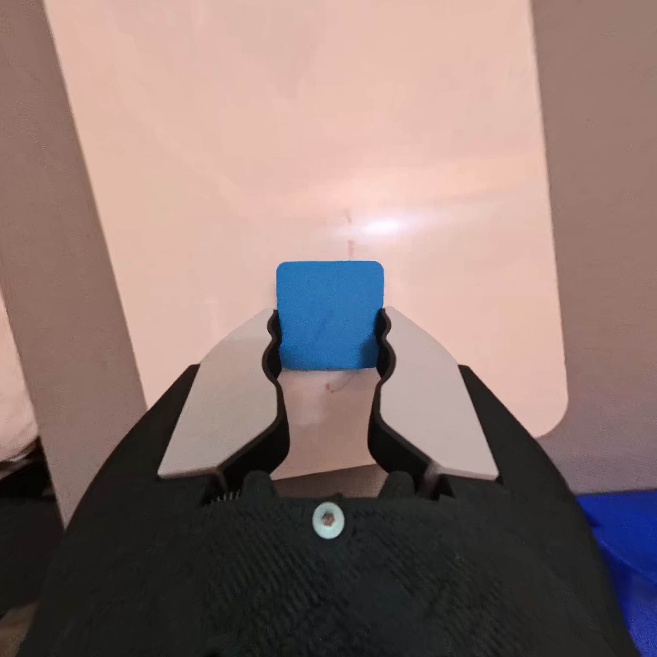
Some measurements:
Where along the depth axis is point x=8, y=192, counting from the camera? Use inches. 6 in.
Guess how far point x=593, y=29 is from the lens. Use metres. 0.14 m.
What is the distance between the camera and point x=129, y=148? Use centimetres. 14 cm.
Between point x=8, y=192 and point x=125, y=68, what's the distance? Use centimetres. 9 cm.
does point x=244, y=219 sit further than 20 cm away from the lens No.
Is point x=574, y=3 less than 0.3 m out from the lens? Yes.
